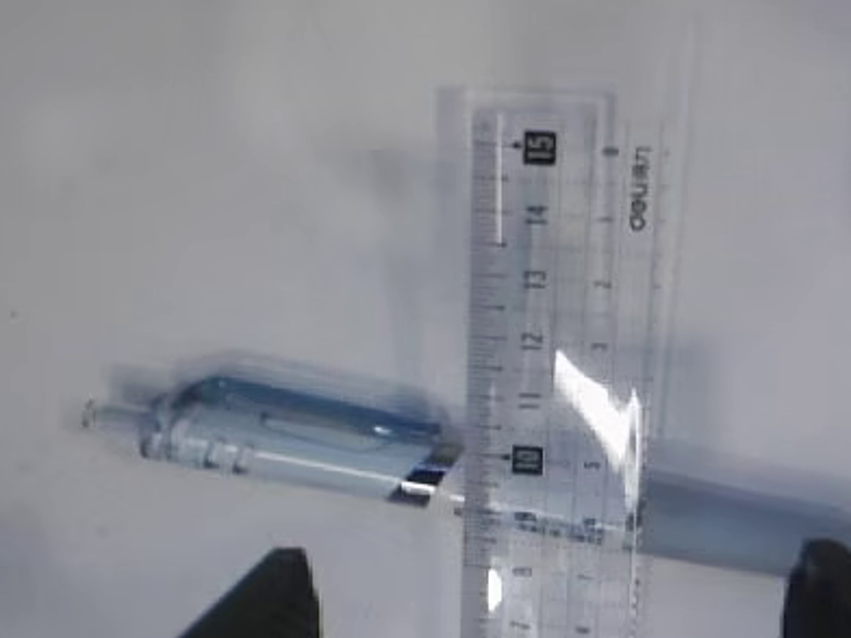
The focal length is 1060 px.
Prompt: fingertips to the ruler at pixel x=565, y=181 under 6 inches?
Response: yes

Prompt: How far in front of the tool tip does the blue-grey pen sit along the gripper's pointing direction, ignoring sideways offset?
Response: About 2.4 inches along the axis.

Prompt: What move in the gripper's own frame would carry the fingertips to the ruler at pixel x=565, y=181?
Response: You'd move 0.2 inches right, 1.2 inches up and 2.3 inches forward.

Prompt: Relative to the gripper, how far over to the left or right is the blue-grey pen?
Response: Maybe 2.1 inches left.

